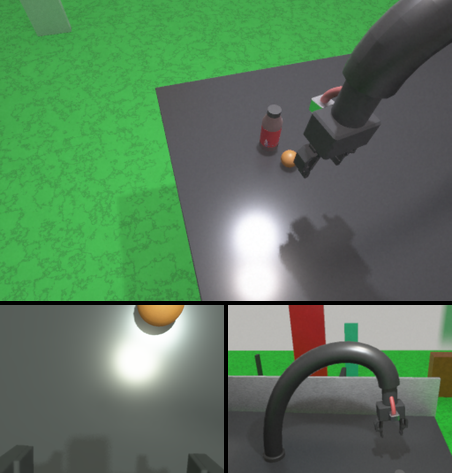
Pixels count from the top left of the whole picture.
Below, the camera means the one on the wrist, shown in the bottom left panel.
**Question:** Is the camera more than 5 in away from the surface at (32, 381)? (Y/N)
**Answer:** Y

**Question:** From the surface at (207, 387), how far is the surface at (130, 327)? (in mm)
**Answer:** Approximately 93 mm.

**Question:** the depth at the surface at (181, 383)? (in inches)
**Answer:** Looks like 8.8 in.

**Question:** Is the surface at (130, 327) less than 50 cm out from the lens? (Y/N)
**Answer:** Y

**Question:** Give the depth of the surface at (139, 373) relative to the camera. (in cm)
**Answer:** Maybe 22.6 cm.

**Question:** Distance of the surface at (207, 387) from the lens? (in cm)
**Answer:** It's about 22.1 cm away.

